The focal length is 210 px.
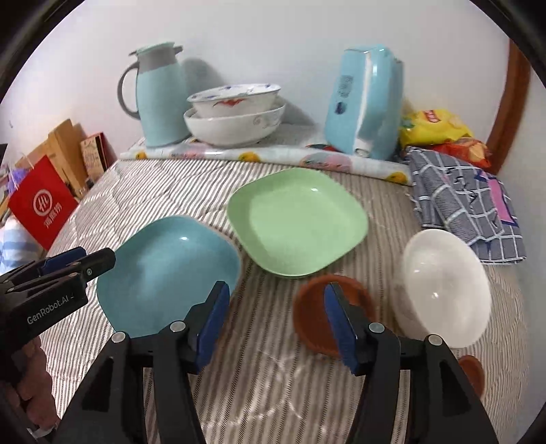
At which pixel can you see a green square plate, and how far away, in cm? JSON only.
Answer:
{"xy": [297, 219], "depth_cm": 26.0}

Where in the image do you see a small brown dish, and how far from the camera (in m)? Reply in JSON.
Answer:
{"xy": [314, 307], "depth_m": 0.176}

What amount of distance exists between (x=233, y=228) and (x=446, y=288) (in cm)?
26.3

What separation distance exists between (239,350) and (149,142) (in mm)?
460

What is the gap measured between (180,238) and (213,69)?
1.372 ft

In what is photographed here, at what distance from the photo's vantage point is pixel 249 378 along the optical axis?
147 mm

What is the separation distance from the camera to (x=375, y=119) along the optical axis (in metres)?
0.234

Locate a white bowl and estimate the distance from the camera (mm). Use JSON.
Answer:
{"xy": [444, 290], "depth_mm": 188}

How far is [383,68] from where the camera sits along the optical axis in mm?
186

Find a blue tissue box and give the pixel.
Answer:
(365, 102)

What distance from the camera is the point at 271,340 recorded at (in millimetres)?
170

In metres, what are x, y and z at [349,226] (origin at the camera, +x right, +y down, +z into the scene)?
(0.085, -0.006, 0.236)

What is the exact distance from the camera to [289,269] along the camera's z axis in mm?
215

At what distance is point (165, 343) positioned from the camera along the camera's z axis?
5.7 centimetres

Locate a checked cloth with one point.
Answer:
(468, 202)

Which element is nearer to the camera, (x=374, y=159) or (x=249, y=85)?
(x=374, y=159)

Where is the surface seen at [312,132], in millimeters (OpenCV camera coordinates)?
(76, -218, 417)

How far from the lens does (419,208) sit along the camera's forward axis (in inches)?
10.33

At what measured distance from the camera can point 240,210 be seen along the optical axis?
251mm

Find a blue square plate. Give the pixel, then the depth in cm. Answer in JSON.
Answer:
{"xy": [167, 273], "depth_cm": 19.0}

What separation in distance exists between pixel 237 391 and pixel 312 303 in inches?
4.09

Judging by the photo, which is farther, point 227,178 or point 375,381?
point 227,178

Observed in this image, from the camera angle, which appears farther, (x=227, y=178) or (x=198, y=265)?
(x=227, y=178)
